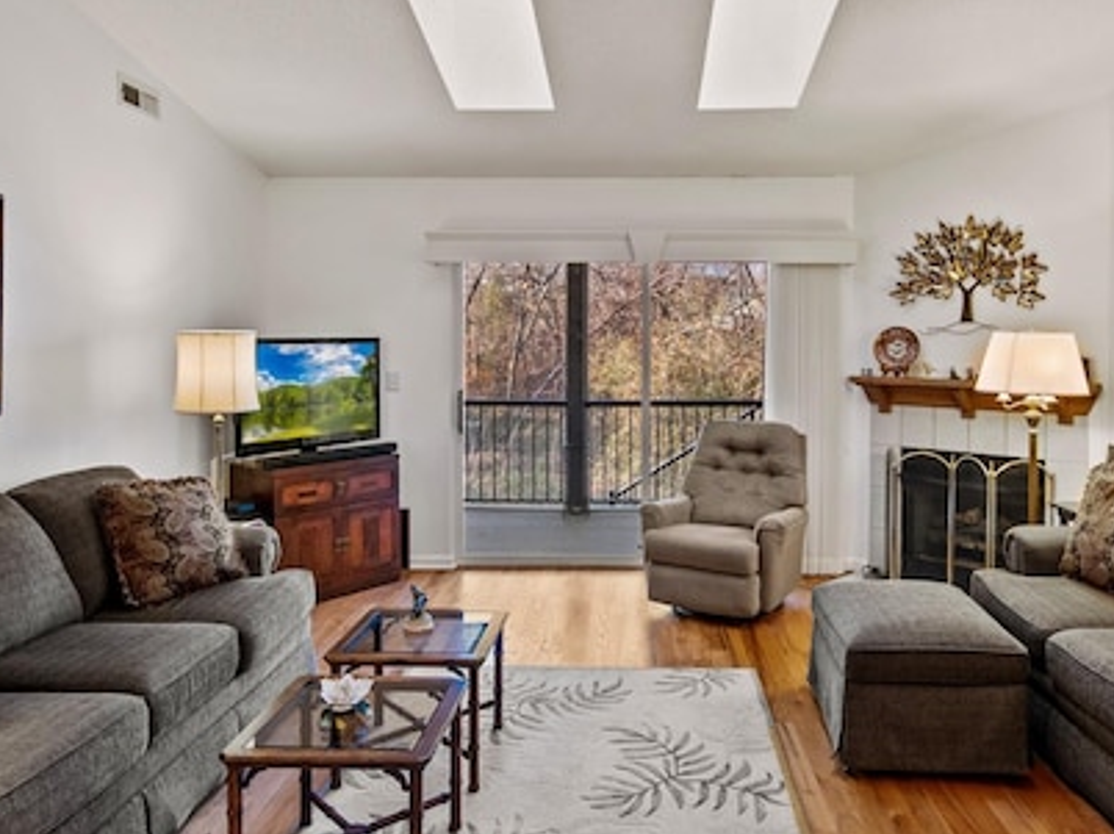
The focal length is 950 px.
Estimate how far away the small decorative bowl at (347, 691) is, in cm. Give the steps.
Endpoints: (319, 692), (371, 692)
True size ≈ 14.4 cm
Apparent size = 371 - 319 = 52 px
Depth = focal length × true size / apparent size = 950 × 14.4 / 52 = 263.1 cm
